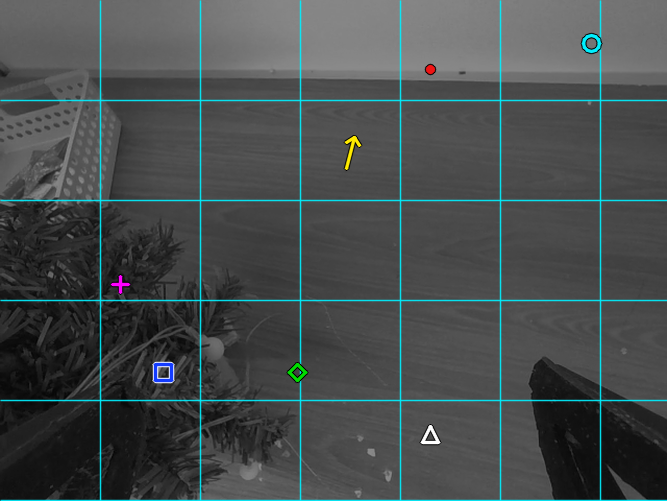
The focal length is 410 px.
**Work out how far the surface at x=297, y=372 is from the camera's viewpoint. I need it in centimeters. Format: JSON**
{"result_cm": 37.5}

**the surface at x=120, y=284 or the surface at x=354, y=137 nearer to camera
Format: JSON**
{"result": "surface at x=120, y=284"}

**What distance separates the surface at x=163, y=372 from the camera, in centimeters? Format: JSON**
{"result_cm": 19.5}

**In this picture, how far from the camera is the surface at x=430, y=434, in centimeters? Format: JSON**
{"result_cm": 33.2}

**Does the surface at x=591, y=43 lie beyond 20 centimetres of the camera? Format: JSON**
{"result": true}

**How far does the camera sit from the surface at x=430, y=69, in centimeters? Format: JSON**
{"result_cm": 54.3}

